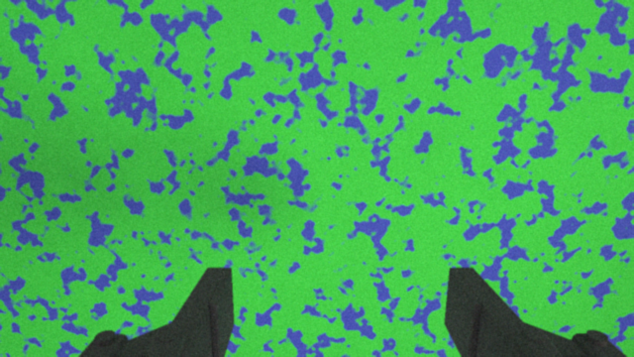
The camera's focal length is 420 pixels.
Quick one: depth of the surface at <362, 130> (m)?

0.219

What's the distance to the surface at <331, 84> from the camera position (m)?

0.212

depth from camera for the surface at <73, 123>
(Unit: m)

0.220

